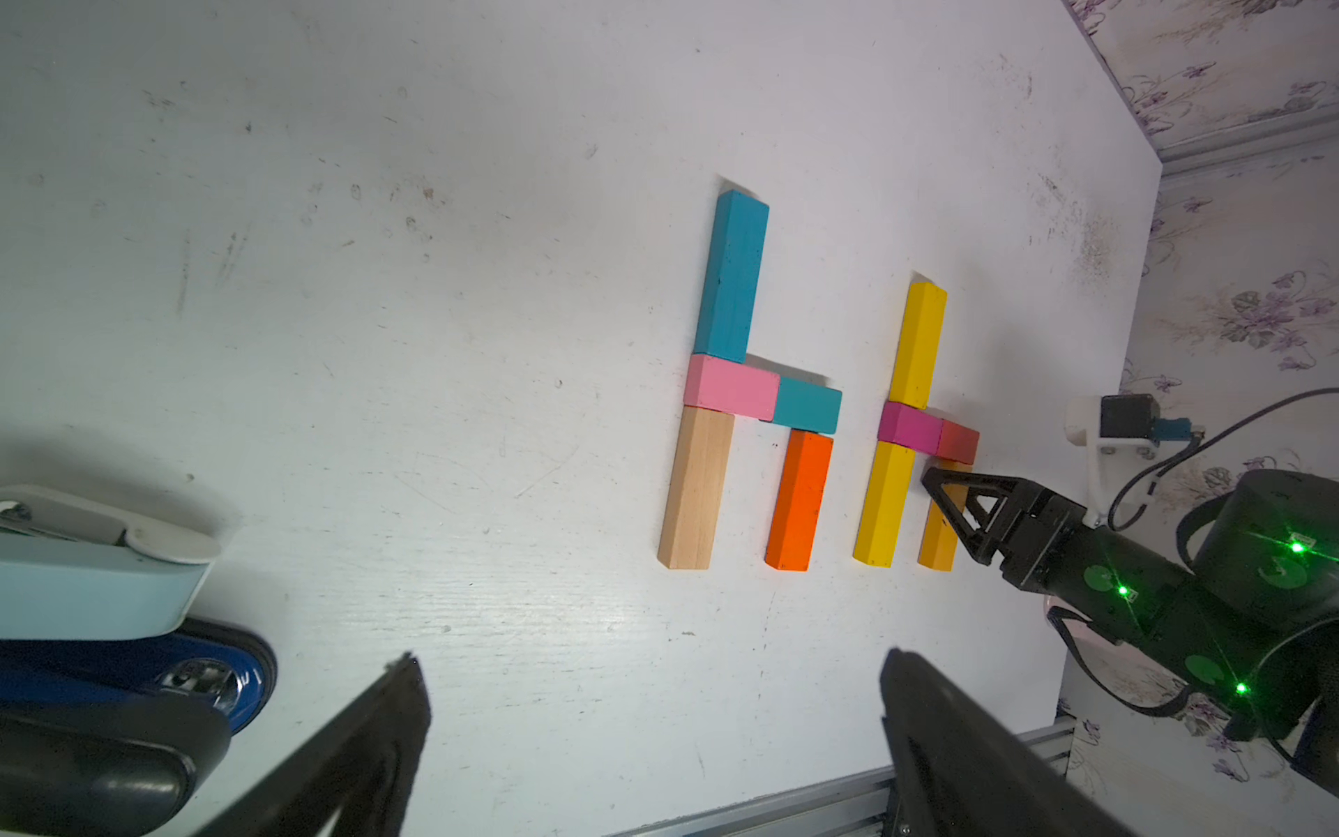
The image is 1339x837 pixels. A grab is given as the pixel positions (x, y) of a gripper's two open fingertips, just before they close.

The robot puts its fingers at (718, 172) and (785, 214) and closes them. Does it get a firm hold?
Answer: No

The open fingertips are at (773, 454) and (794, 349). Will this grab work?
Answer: Yes

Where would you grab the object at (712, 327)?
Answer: [[745, 452], [768, 339]]

